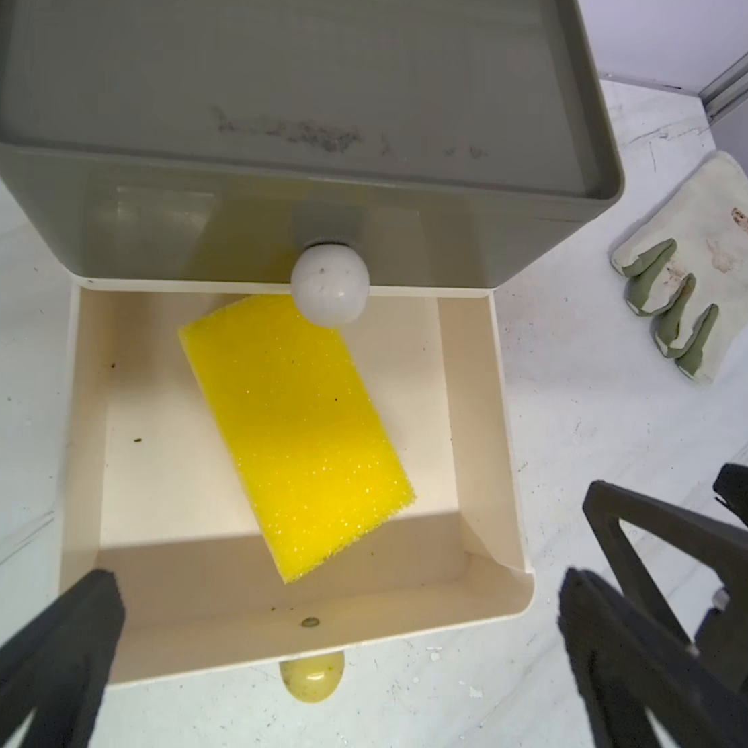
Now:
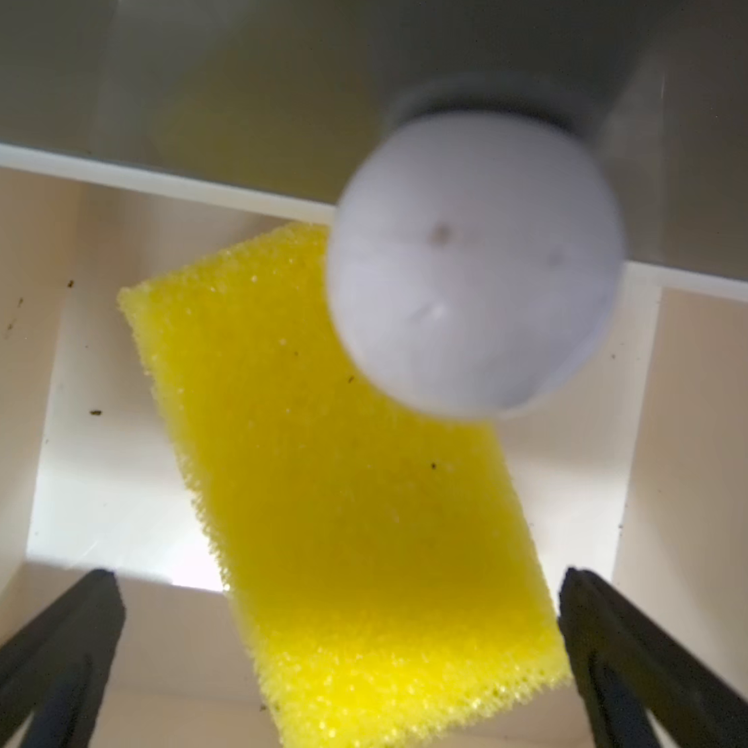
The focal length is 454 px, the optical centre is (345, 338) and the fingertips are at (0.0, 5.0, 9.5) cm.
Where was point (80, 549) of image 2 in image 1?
[138, 532]
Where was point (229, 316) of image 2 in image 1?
[231, 335]
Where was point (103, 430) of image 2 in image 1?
[143, 450]
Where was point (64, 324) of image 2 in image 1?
[109, 391]
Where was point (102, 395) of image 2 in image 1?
[139, 429]
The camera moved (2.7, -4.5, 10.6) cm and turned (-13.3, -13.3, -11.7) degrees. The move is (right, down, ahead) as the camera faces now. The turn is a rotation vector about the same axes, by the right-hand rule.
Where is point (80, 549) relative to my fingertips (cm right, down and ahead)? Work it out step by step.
Same point in image 1: (138, 532)
Lens distortion: small
Without the rotation = (138, 532) rotated by (13.3, 13.3, 11.7) degrees = (243, 378)
Disparity in y = 378 − 549 = -171 px
Pixels from centre = 378 − 338 = 40 px
Depth = (focal length × move down − pixels from centre × move ahead) ÷ disparity = (454 × (-4.5) − 40 × 10.6) ÷ (-171) = (-2043 − 424) ÷ (-171) = -2467 ÷ (-171) = 14.4 cm
Right of the camera ≈ -8.4 cm
Down from the camera ≈ 6.3 cm
Offset = (right, down, depth) − fingertips = (-8.4, 6.3, 14.4) − (0.0, 5.0, 9.5) = (-8.4, 1.3, 4.9) cm
Would closing now pinch that exact spot? no
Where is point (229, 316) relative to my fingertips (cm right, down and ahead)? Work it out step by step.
Same point in image 1: (231, 335)
Lens distortion: small
Without the rotation = (231, 335) rotated by (13.3, 13.3, 11.7) degrees = (350, 217)
Disparity in x = 350 − 229 = 121 px
Pixels from centre = 350 − 345 = 5 px
Depth = (focal length × move right − pixels from centre × move ahead) ÷ disparity = (454 × 2.7 − 5 × 10.6) ÷ 121 = (1225.8 − 53) ÷ 121 = 1172.8 ÷ 121 = 9.7 cm
Right of the camera = (x − centre x) × depth ÷ focal length = (229 − 345) × 9.7 ÷ 454 = -2.5 cm
Down from the camera = (y − centre y) × depth ÷ focal length = (316 − 338) × 9.7 ÷ 454 = -0.5 cm
Offset = (right, down, depth) − fingertips = (-2.5, -0.5, 9.7) − (0.0, 5.0, 9.5) = (-2.5, -5.5, 0.2) cm
Would closing now pinch that exact spot? no
